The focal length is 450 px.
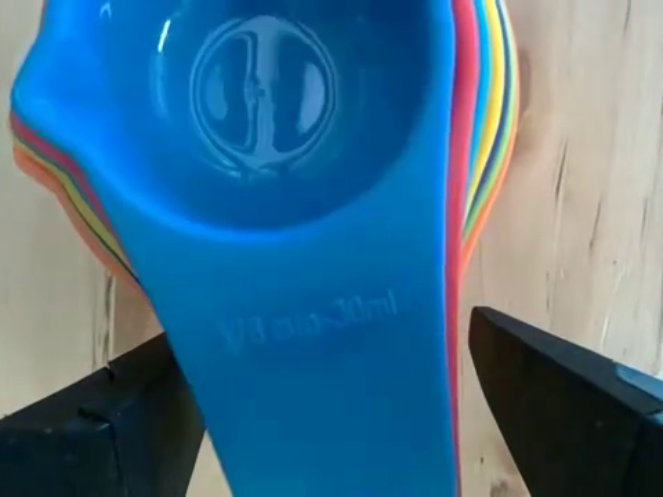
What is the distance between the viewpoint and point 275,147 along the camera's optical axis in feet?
0.247

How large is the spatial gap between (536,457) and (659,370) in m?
0.086

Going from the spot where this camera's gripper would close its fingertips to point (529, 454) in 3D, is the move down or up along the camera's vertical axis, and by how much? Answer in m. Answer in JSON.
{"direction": "down", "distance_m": 0.020}

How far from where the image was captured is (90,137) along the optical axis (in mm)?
63

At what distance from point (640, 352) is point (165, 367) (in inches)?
5.51

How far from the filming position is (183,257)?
0.062 m

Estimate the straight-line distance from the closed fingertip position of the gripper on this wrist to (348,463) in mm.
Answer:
43

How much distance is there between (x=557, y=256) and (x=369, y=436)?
0.097 meters

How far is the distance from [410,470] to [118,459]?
0.043 meters

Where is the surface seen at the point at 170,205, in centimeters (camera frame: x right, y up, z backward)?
(-2.4, 0.6, -6.6)

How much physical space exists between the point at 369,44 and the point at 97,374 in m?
0.067

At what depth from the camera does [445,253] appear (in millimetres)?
64

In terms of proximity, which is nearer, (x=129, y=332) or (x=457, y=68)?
(x=457, y=68)

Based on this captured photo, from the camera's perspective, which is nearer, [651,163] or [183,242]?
[183,242]

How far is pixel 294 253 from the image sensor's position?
62mm

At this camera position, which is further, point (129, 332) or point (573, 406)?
point (129, 332)

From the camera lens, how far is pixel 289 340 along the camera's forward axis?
0.064 m

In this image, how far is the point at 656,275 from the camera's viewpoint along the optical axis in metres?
0.140

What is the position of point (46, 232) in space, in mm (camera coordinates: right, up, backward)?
(-88, 5, -133)

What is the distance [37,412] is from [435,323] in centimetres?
5.6

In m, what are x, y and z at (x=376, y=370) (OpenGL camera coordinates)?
(0.006, -0.018, -0.066)

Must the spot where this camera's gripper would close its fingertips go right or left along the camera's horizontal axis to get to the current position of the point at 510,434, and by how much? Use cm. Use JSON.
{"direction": "right", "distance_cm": 3.1}

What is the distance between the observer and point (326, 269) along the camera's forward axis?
0.063 metres

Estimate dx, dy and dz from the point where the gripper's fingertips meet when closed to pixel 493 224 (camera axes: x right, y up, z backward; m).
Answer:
(0.043, 0.026, -0.028)

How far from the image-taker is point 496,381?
0.313 feet
